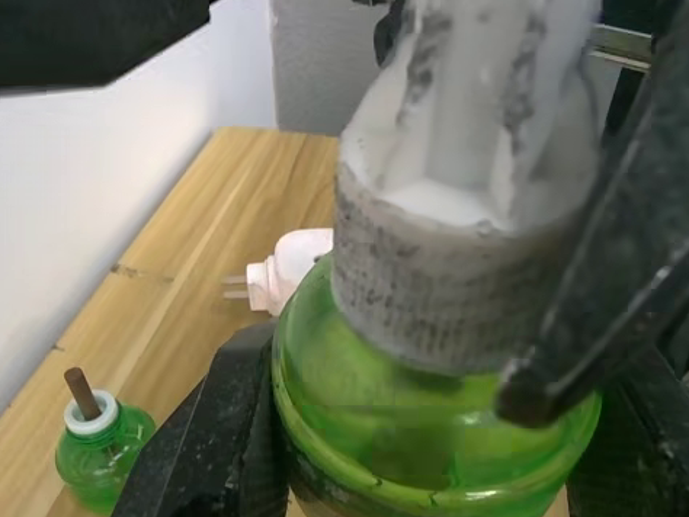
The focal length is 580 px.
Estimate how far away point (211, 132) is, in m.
0.572
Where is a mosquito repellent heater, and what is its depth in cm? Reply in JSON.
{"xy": [288, 262], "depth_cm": 33.9}
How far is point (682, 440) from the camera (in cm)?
6.1
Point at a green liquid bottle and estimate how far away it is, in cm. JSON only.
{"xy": [430, 449], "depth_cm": 5.9}
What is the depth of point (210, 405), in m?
0.066
